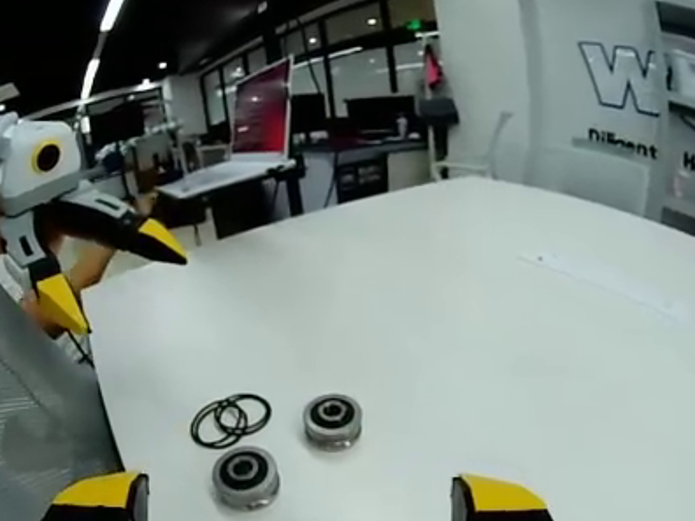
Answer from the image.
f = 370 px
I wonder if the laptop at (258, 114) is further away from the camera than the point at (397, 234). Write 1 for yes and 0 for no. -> 1
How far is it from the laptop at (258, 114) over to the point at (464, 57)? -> 186.2 cm
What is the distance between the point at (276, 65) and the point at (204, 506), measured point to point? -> 84.6 cm
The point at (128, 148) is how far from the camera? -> 317.8 cm
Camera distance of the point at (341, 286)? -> 46.2 cm
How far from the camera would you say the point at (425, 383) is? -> 29.2 cm
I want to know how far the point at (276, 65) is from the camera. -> 76.6 cm
